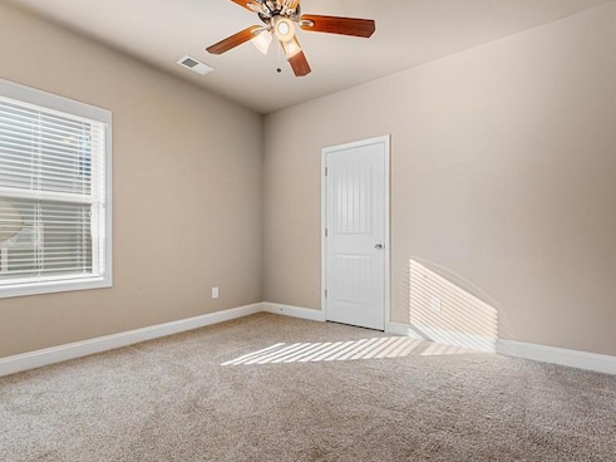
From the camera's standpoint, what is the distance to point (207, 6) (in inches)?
111

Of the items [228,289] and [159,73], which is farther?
[228,289]

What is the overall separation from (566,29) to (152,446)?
4.06 m

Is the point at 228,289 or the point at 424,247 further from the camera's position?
the point at 228,289

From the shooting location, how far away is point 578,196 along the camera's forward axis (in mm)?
2756

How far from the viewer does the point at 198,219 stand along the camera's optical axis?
429cm

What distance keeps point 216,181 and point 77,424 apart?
3003mm

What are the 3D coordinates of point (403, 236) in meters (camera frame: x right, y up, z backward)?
(1.03, -0.07, -3.81)

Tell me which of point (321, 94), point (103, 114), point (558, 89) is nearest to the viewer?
point (558, 89)

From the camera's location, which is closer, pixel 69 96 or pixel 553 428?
pixel 553 428

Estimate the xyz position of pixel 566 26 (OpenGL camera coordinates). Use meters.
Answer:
(2.08, 1.63, -2.85)

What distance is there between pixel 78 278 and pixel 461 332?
11.7 ft

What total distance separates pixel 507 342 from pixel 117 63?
443cm

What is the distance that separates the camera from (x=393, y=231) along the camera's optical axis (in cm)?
389

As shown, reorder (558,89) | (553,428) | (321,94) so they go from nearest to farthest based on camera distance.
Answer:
(553,428), (558,89), (321,94)

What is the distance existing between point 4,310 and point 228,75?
9.69 ft

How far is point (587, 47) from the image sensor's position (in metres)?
2.76

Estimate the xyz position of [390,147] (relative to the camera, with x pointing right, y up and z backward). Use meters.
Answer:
(0.91, 0.91, -3.92)

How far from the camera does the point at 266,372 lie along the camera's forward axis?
2782 millimetres

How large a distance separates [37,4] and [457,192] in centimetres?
379

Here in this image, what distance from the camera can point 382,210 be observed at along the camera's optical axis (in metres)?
4.00

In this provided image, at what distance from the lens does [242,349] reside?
3363 millimetres

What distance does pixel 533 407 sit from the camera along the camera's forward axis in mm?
2114
